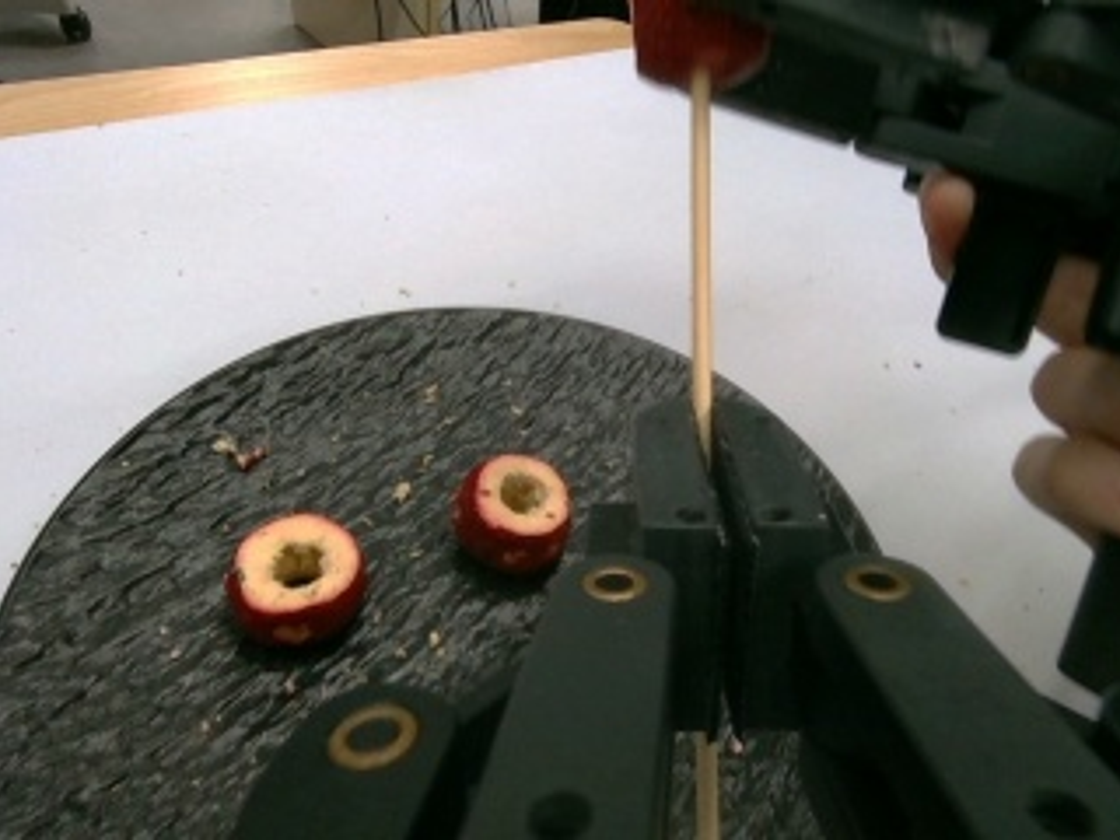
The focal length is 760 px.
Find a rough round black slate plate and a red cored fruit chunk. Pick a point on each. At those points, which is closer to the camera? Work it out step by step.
Rough round black slate plate: at (141, 708), depth: about 15.5 cm
Red cored fruit chunk: at (295, 575), depth: about 17.7 cm
Compare the depths: 15.5 < 17.7
Answer: rough round black slate plate
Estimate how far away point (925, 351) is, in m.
0.324
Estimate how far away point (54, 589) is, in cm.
16.3
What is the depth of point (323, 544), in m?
0.177
